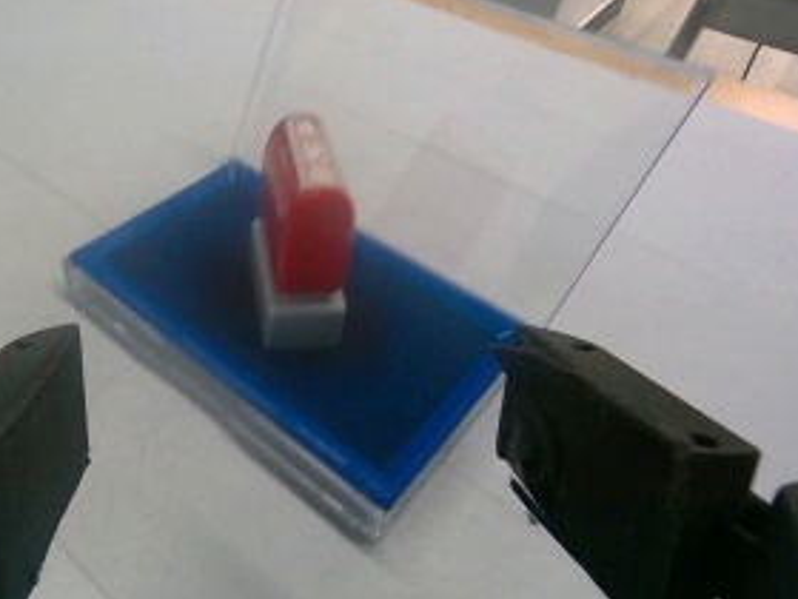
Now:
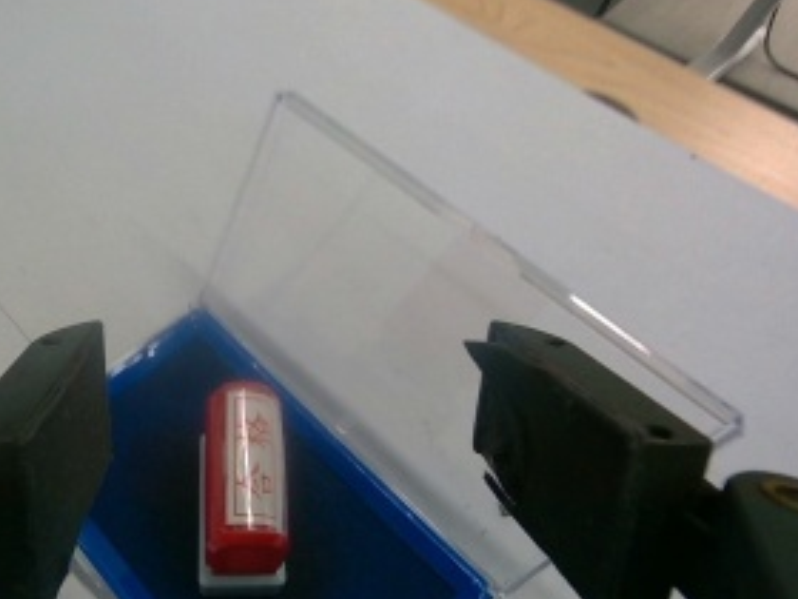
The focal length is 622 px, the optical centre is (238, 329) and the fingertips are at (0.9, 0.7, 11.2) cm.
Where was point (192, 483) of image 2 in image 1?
[242, 273]
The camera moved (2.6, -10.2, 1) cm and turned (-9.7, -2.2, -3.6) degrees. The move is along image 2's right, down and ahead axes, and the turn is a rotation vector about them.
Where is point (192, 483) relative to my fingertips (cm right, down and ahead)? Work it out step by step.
Match in image 1: (242, 273)
Lens distortion: small
Without the rotation = (242, 273) rotated by (9.7, 2.2, 3.6) degrees = (273, 165)
Shift in y = 165 - 483 = -318 px
Pixels from centre = 165 - 329 = -164 px
Depth = (focal length * move down - pixels from centre * move ahead) / shift = (622 * (-10.2) - (-164) * 1) / (-318) = (-6344.4 - (-164)) / (-318) = -6180.4 / (-318) = 19.4 cm
Right of the camera = (x - centre x) * depth / focal length = (192 - 238) * 19.4 / 622 = -1.4 cm
Down from the camera = (y - centre y) * depth / focal length = (483 - 329) * 19.4 / 622 = 4.8 cm
Offset = (right, down, depth) - fingertips = (-1.4, 4.8, 19.4) - (0.9, 0.7, 11.2) = (-2.3, 4.1, 8.2) cm
Would the fingertips close on that exact spot? no
